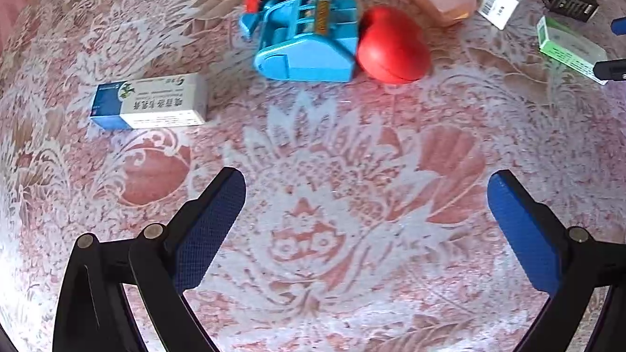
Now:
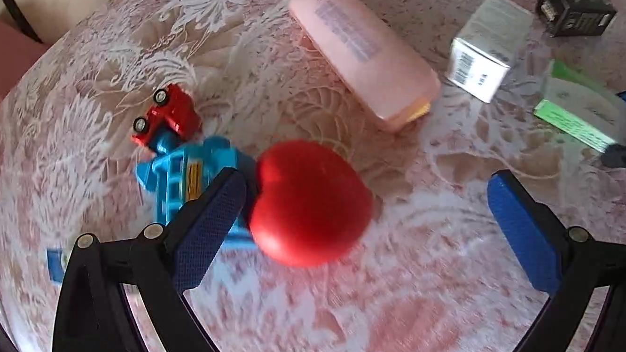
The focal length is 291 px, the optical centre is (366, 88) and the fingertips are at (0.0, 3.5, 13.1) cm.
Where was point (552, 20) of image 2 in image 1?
out of view
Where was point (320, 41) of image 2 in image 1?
out of view
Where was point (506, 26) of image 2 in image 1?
out of view
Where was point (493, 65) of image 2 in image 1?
[509, 0]
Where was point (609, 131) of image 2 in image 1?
[588, 59]
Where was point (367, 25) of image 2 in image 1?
out of view
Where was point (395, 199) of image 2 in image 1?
[442, 66]
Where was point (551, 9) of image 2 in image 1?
out of view
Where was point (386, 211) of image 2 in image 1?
[436, 71]
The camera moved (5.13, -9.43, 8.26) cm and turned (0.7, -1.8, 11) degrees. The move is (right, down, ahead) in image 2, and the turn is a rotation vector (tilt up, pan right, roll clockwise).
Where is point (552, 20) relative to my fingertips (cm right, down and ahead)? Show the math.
In image 1: out of view, so can't triangulate
Depth ≈ 22.2 cm
Right of the camera ≈ 17.1 cm
Down from the camera ≈ -6.2 cm
Offset = (right, down, depth) - fingertips = (17.1, -6.2, 22.2) - (0.0, 3.5, 13.1) = (17.1, -9.7, 9.1) cm
Is that point where the fingertips would close? no
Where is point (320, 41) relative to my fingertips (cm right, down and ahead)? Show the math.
In image 1: out of view, so can't triangulate
Depth ≈ 19.5 cm
Right of the camera = (x - centre x) × depth / focal length = (320 - 366) × 19.5 / 291 = -3.1 cm
Down from the camera = (y - centre y) × depth / focal length = (41 - 88) × 19.5 / 291 = -3.1 cm
Offset = (right, down, depth) - fingertips = (-3.1, -3.1, 19.5) - (0.0, 3.5, 13.1) = (-3.1, -6.6, 6.4) cm
Is that point where the fingertips would close? no
